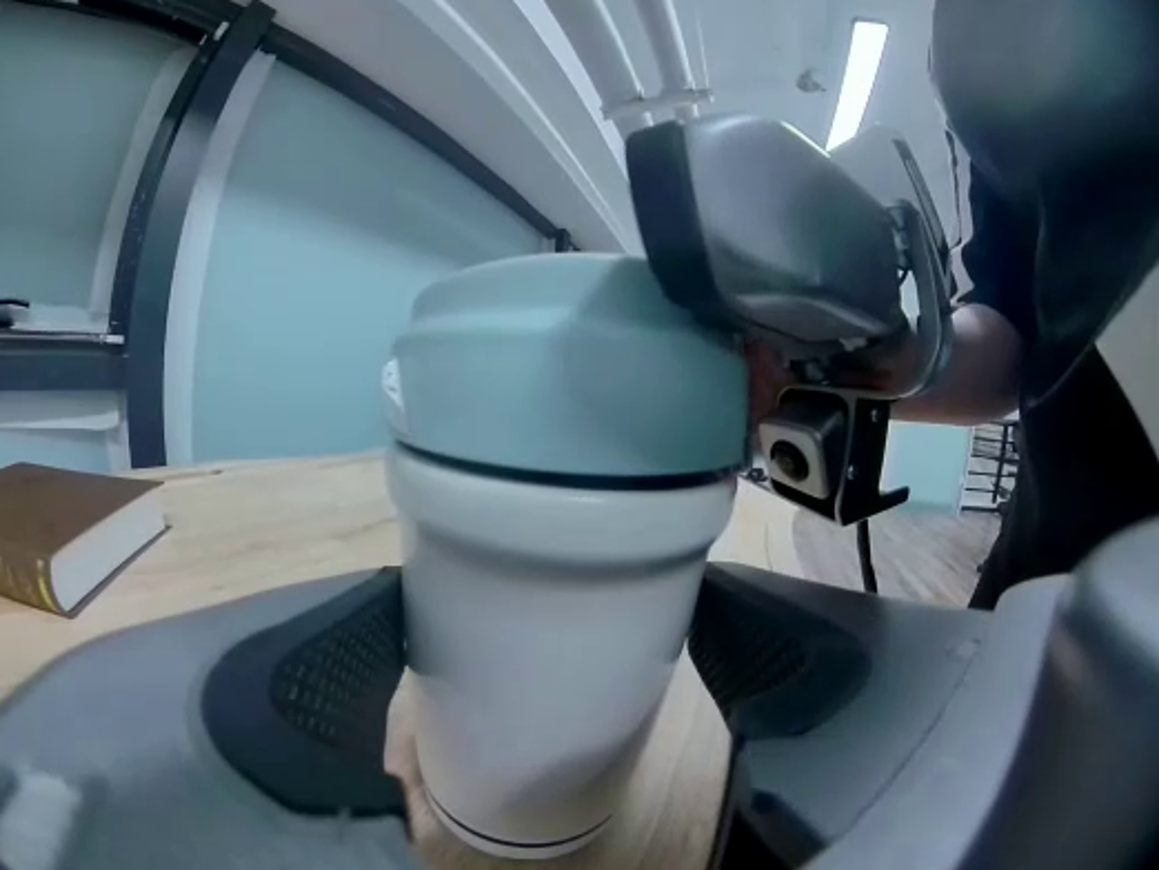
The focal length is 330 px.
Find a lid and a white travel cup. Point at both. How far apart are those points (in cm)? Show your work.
Lid: pixel (553, 362), depth ≈ 4.7 cm
White travel cup: pixel (565, 511), depth ≈ 4.8 cm
Gap in the image plane ≈ 2.2 cm
Depth gap = 4.8 - 4.7 = 0.1 cm
Total distance = √(gap in the image plane² + depth gap²) = √(2.2² + 0.1²) = 2.2 cm
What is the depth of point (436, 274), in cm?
118.2
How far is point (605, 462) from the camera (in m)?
0.049
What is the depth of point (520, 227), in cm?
160.5
